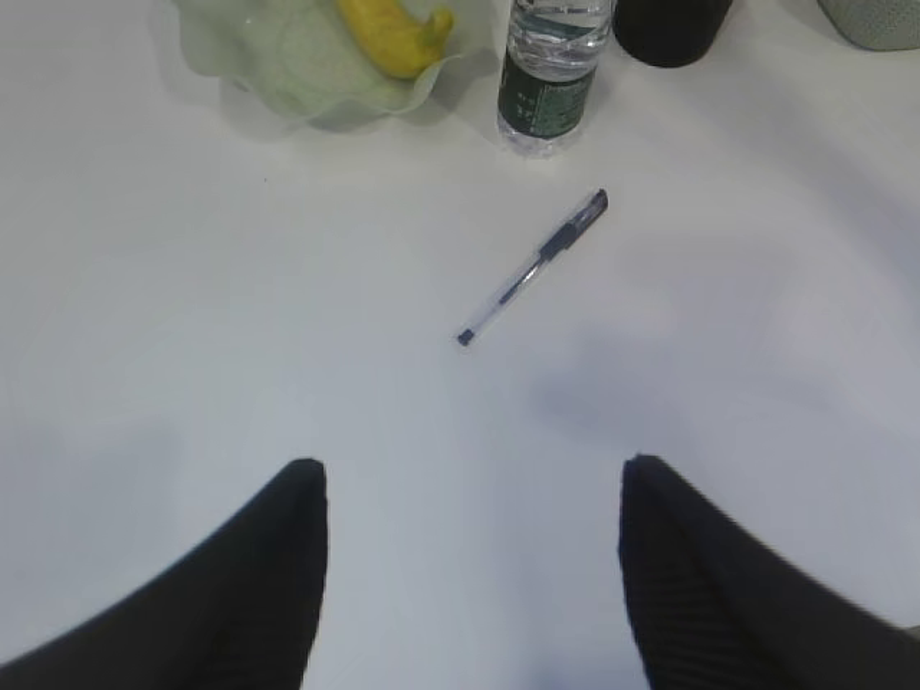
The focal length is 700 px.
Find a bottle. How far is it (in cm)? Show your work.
Location: (557, 36)
Opposite edges: (504, 68), (590, 81)
Size in the image = sqrt((590 - 504)**2 + (81 - 68)**2) = 87 px
Actual size ~ 5.5 cm
Depth = focal length * actual size / size in the image = 700 * 5.5 / 87 = 44.3 cm
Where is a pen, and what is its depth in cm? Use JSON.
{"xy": [582, 219], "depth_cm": 48.1}
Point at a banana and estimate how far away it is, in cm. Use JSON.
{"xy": [400, 43], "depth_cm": 47.9}
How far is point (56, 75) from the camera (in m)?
0.509
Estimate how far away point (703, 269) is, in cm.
47.9
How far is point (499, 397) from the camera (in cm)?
43.7
